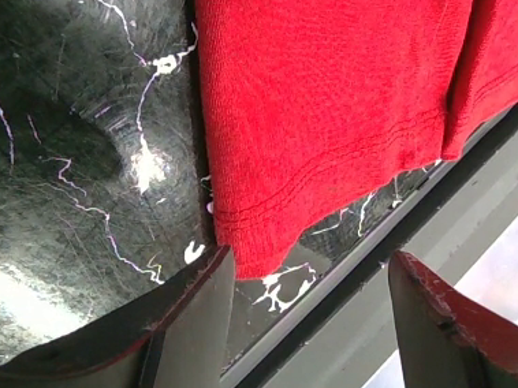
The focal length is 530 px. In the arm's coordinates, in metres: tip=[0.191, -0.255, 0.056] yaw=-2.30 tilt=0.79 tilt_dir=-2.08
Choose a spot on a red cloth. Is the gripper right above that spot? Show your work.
Red cloth: at (384, 3)
Going straight down, the gripper lands at: (227, 196)
Offset right in the image ≈ 0.071 m
Offset up in the image ≈ 0.043 m
Image right, in the arm's axes = (cos(yaw), sin(yaw)) = (cos(-2.30), sin(-2.30)) = (-0.666, -0.746)
Image up, in the arm's axes = (-sin(yaw), cos(yaw)) = (0.746, -0.666)
Move = offset right · image right + offset up · image up = 0.071 · (-0.666, -0.746) + 0.043 · (0.746, -0.666) = (-0.015, -0.082) m
Goal = tip + move = (0.191, -0.255) + (-0.015, -0.082) = (0.176, -0.337) m
Distance to move = √((-0.015)² + (-0.082)²) = 0.083 m
Lined up (within 0.02 m)? 0.083 ≥ 0.02, so no
